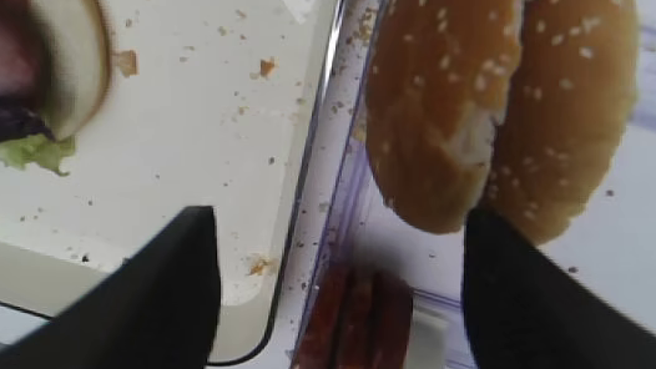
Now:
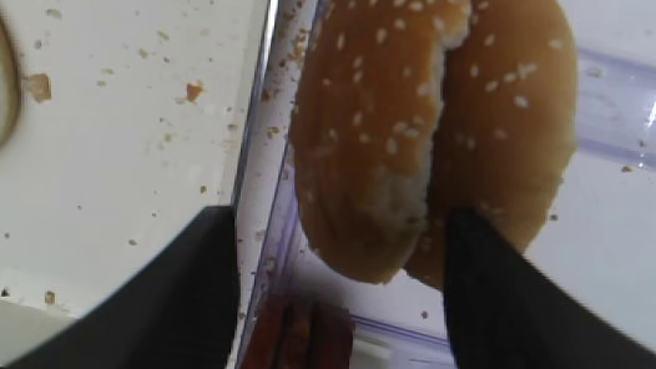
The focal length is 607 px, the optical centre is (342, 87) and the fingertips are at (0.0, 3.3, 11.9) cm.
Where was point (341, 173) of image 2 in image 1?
[426, 114]
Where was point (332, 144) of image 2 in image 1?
[416, 90]
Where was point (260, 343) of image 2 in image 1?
[325, 303]
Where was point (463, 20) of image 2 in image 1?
out of view
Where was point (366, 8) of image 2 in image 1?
out of view
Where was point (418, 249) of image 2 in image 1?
[485, 197]
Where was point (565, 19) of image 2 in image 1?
out of view
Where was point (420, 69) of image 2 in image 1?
[505, 12]
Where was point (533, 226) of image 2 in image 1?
[596, 174]
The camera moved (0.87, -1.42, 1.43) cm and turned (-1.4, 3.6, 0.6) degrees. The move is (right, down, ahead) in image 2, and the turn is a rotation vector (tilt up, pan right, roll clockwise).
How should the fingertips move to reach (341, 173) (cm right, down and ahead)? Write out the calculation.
Same point in image 1: (426, 114)
Lens distortion: small
Without the rotation = (426, 114) rotated by (1.4, -3.6, -0.6) degrees = (388, 98)
Shift in y = 98 - 173 = -75 px
Pixels from centre = 98 - 87 = 11 px
Depth = (focal length × move down - pixels from centre × move ahead) / shift = (607 × (-1.42) - 11 × 1.43) / (-75) = (-861.94 - 15.73) / (-75) = -877.67 / (-75) = 11.7 cm
Right of the camera = (x - centre x) × depth / focal length = (341 - 342) × 11.7 / 607 = 0.0 cm
Down from the camera = (y - centre y) × depth / focal length = (173 - 87) × 11.7 / 607 = 1.7 cm
From the fingertips = (right, down, depth) - fingertips = (0.0, 1.7, 11.7) - (0.0, 3.3, 11.9) = (0.0, -1.6, -0.2) cm
Is that point where the fingertips would close? maybe
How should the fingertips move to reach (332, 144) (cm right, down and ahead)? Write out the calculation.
Same point in image 1: (416, 90)
Lens distortion: small
Without the rotation = (416, 90) rotated by (1.4, -3.6, -0.6) degrees = (377, 75)
Shift in y = 75 - 144 = -69 px
Pixels from centre = 75 - 87 = -12 px
Depth = (focal length × move down - pixels from centre × move ahead) / shift = (607 × (-1.42) - (-12) × 1.43) / (-69) = (-861.94 - (-17.16)) / (-69) = -844.78 / (-69) = 12.2 cm
Right of the camera = (x - centre x) × depth / focal length = (332 - 342) × 12.2 / 607 = -0.2 cm
Down from the camera = (y - centre y) × depth / focal length = (144 - 87) × 12.2 / 607 = 1.1 cm
From the fingertips = (right, down, depth) - fingertips = (-0.2, 1.1, 12.2) - (0.0, 3.3, 11.9) = (-0.2, -2.2, 0.3) cm
Is that point where the fingertips would close? no
